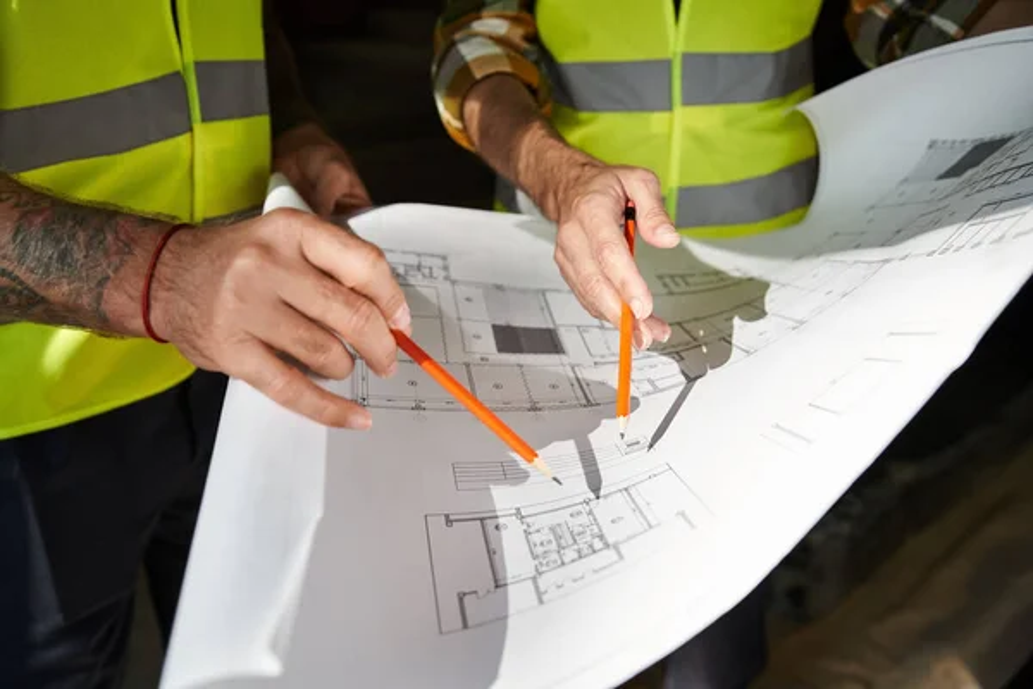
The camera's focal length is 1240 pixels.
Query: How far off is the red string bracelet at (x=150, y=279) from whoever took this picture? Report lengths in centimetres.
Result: About 76.1 cm from the camera.
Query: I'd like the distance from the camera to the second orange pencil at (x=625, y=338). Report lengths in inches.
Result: About 32.8 in.
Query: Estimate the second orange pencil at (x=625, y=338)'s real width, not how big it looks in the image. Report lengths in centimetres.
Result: About 0.7 cm across.
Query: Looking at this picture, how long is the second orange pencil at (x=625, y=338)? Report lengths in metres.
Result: I make the second orange pencil at (x=625, y=338) about 0.159 m.
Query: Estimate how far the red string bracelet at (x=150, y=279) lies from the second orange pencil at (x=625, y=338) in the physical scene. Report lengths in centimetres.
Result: It comes to 30.9 cm.
